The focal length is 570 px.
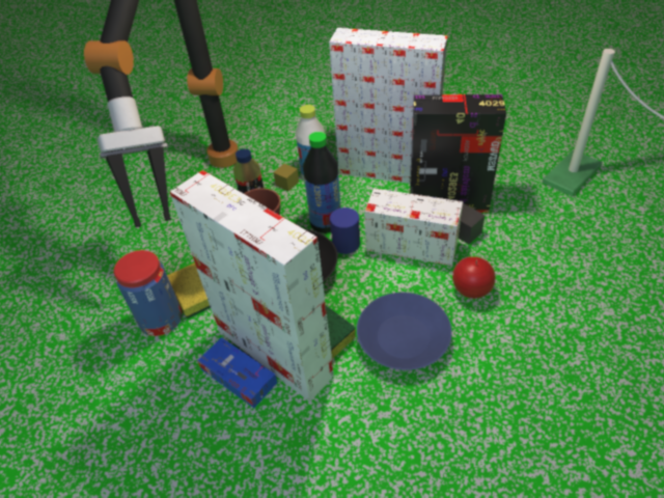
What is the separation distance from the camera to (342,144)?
1.18m

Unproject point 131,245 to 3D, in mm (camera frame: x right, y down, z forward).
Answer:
(-392, -7, 1129)

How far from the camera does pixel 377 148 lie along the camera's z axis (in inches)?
45.70

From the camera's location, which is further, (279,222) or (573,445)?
(573,445)

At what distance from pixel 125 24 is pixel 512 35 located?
111.4cm

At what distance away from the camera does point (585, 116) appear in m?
1.08

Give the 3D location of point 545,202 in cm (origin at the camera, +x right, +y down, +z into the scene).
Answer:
(42.3, -9.2, 113.6)

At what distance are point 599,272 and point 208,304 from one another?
68.7cm

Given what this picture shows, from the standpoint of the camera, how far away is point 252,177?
112.6cm

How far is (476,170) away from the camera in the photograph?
105.4cm

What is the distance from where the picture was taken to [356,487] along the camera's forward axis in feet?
2.55

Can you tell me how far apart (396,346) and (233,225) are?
368 mm

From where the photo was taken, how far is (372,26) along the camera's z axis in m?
1.71

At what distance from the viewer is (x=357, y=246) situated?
1.07 meters

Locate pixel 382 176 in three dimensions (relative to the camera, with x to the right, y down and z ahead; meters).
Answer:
(0.106, -0.152, 1.210)

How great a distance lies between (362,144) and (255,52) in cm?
65.2

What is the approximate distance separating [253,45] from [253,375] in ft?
3.67

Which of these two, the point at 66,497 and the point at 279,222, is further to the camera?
the point at 66,497

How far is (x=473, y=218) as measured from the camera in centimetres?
105.4

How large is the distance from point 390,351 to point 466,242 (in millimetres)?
283
